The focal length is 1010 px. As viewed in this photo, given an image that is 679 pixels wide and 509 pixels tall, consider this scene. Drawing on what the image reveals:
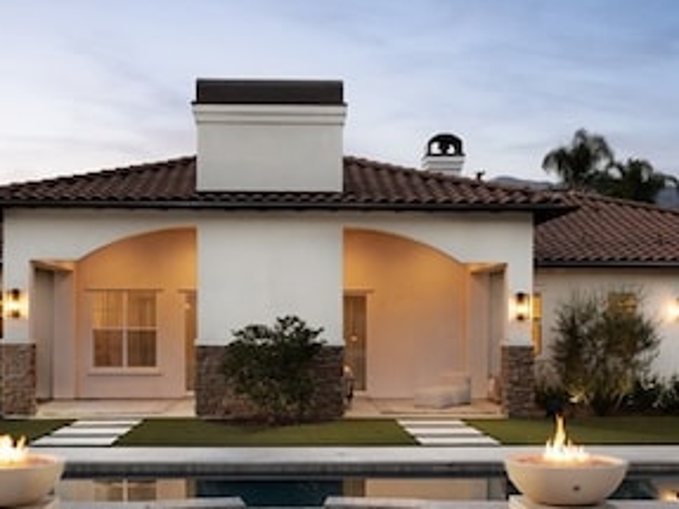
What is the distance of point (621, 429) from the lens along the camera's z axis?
56.0 ft

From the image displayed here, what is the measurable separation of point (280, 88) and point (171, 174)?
119 inches

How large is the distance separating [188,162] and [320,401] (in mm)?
7136

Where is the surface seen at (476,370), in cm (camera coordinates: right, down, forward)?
(300, 255, 2219)

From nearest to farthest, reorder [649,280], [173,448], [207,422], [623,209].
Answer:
[173,448], [207,422], [649,280], [623,209]

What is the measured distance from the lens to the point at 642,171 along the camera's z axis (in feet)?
130

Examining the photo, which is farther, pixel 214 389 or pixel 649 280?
pixel 649 280

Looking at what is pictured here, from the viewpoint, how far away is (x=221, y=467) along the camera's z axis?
12445 millimetres

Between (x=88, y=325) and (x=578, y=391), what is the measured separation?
10.5 metres

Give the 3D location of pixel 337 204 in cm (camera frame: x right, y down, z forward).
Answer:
(-6, -91, 1857)

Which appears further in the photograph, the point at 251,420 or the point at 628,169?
the point at 628,169

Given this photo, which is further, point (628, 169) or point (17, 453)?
point (628, 169)

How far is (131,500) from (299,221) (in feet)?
29.1

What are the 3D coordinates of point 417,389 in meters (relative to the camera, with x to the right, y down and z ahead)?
(1.72, 2.99, 22.25)

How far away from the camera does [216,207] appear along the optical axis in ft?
60.6

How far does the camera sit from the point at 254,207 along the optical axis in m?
18.5

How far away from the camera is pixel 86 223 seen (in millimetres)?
18870

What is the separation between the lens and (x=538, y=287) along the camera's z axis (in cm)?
2217

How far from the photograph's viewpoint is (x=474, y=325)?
22.3 m

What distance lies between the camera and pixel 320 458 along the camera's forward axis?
42.4ft

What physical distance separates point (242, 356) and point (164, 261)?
5.20 m

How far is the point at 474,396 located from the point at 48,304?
9.36 meters

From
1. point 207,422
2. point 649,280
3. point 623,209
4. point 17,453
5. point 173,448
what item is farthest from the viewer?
point 623,209
